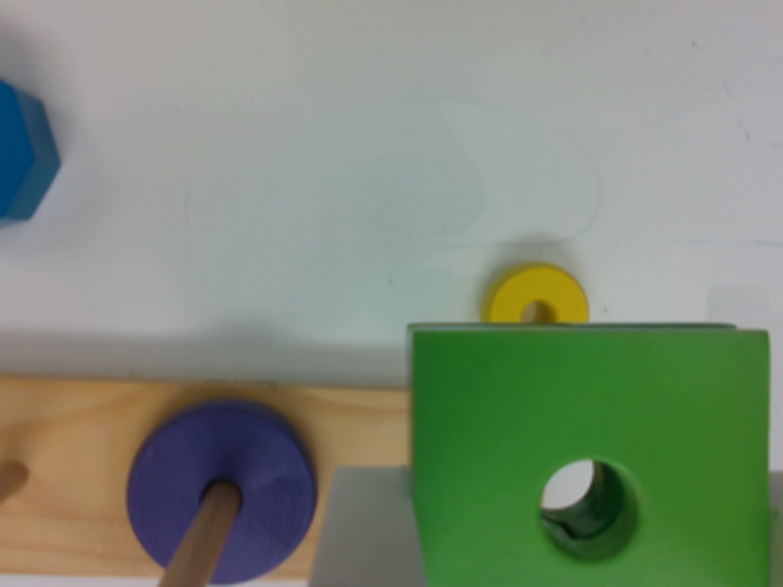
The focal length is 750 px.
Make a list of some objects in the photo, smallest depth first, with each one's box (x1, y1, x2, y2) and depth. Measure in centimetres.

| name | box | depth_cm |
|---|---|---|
| purple disc | [127, 399, 316, 585] | 30.3 |
| blue hexagonal block | [0, 81, 59, 225] | 30.6 |
| wooden peg board | [0, 379, 409, 580] | 31.8 |
| yellow ring | [484, 264, 590, 323] | 32.8 |

